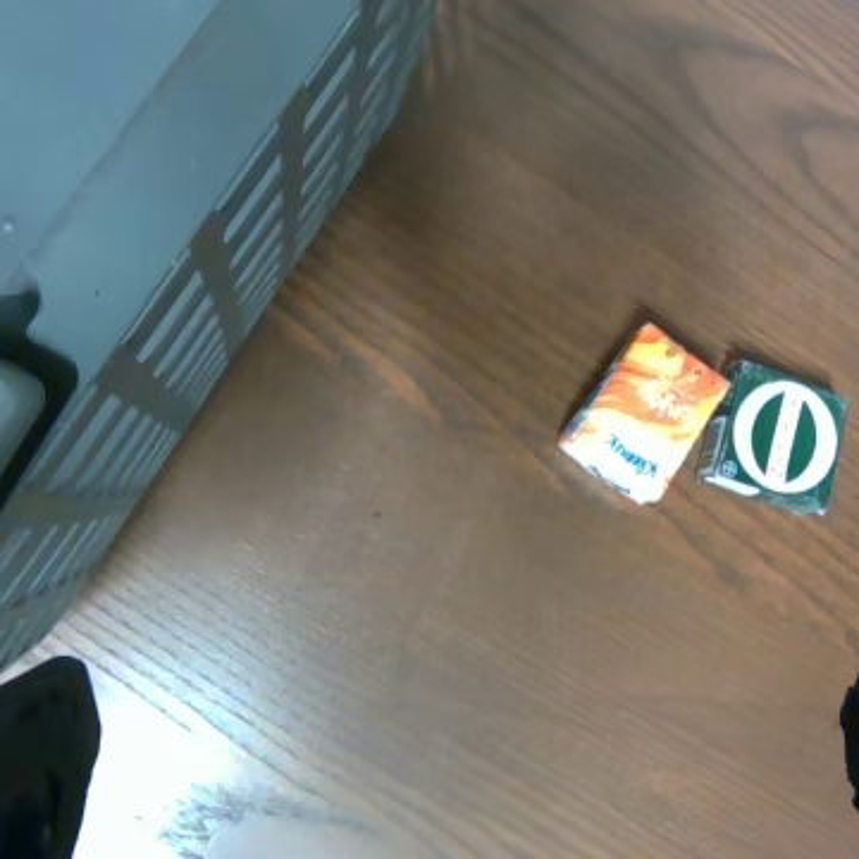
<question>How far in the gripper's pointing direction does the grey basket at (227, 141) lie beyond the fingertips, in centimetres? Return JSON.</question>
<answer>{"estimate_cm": 12.1}</answer>
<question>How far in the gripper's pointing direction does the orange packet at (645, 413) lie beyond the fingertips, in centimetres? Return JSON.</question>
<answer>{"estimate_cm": 26.6}</answer>
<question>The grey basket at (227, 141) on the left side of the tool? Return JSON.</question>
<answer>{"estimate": true}</answer>
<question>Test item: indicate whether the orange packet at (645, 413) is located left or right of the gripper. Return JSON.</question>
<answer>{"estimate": "right"}</answer>
